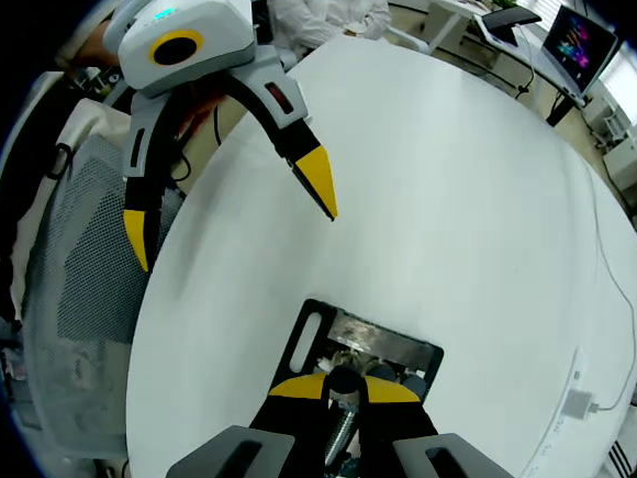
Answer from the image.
Can you see whether the dark metal vise seen at x=364, y=334 or the dark rubber stopper seen at x=342, y=382 is farther from the camera?
dark metal vise
So how far away from us is pixel x=372, y=78 in this picture (mm)?
291
How far is the dark metal vise seen at x=364, y=334 to the dark rubber stopper seen at x=342, y=382 (mm)?
45
What depth would a depth sensor at the camera report for pixel x=157, y=323 (mm)?
201
Can you tell how far pixel x=365, y=144 is from the camera (mm)?
247
Depth reading at pixel x=333, y=438 (mm)?
129
